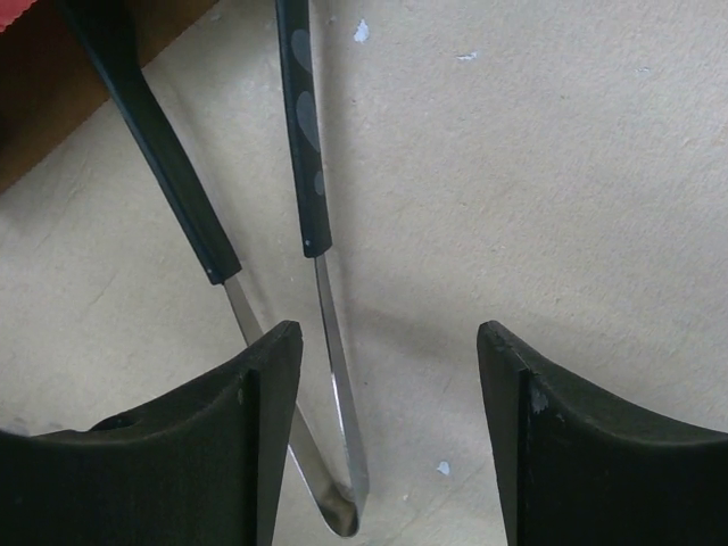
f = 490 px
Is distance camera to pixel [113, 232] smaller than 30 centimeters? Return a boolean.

true

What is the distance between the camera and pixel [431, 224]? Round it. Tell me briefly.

Roughly 17 centimeters.

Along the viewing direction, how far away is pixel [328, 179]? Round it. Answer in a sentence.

I'd estimate 18 centimeters.

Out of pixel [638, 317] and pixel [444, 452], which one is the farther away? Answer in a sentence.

I think pixel [444, 452].

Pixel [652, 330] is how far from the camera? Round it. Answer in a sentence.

The camera is 16 centimeters from pixel [652, 330].

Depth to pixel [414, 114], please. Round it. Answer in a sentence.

That's 17 centimeters.

